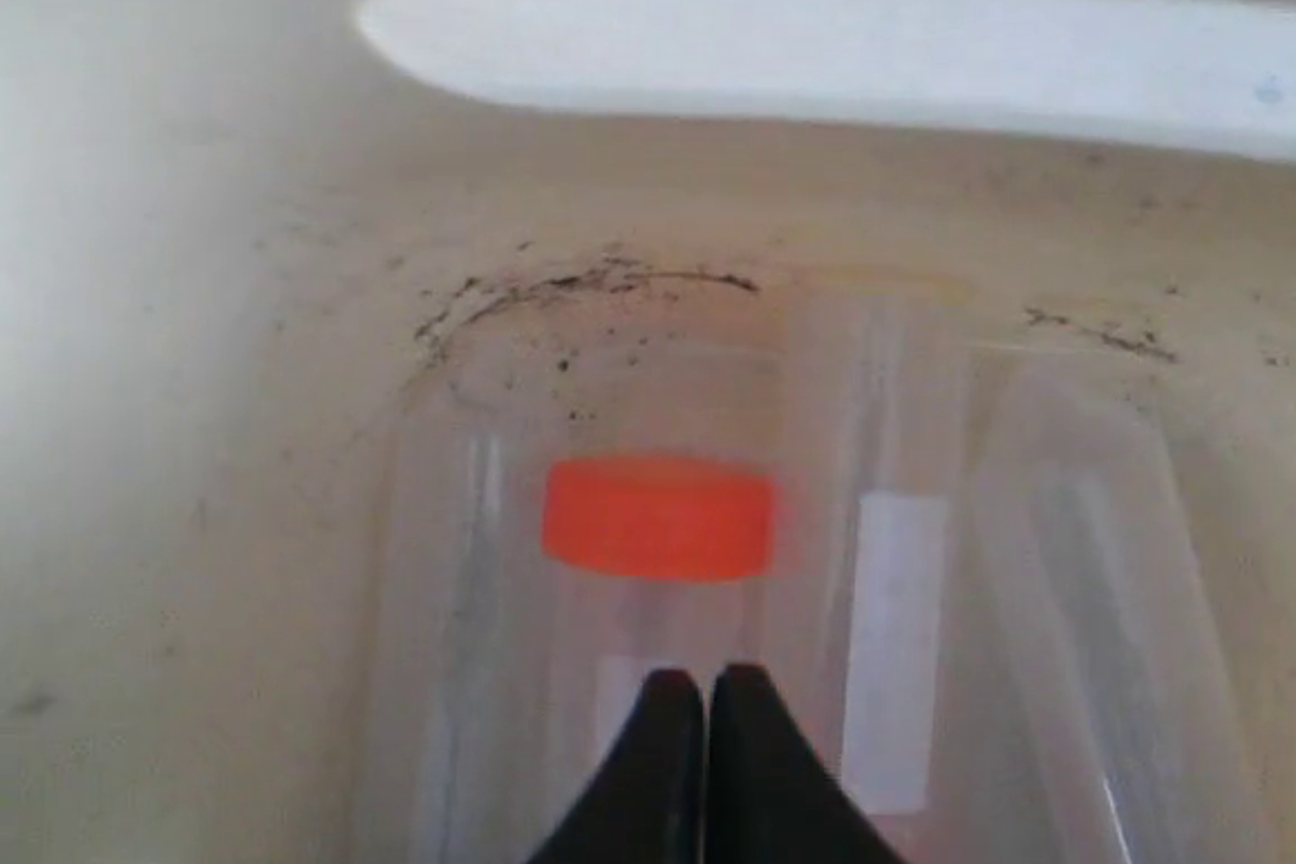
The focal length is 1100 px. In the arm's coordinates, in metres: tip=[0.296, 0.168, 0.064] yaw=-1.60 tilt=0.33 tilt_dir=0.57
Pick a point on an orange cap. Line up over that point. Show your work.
Orange cap: pixel (663, 518)
Spot straight below the gripper: (773, 625)
Error right in the image ≈ -0.014 m
Error up in the image ≈ 0.021 m
Image right, in the arm's axes = (cos(yaw), sin(yaw)) = (cos(-1.60), sin(-1.60)) = (-0.029, -1.000)
Image up, in the arm's axes = (-sin(yaw), cos(yaw)) = (1.000, -0.029)
Move = error right * image right + error up * image up = -0.014 * (-0.029, -1.000) + 0.021 * (1.000, -0.029) = (0.021, 0.013) m
Target = tip + move = (0.296, 0.168) + (0.021, 0.013) = (0.317, 0.181) m
Distance to move = sqrt(0.021^2 + 0.013^2) = 0.025 m
Lined up before the move (within 0.02 m)? 0.025 >= 0.02, so no
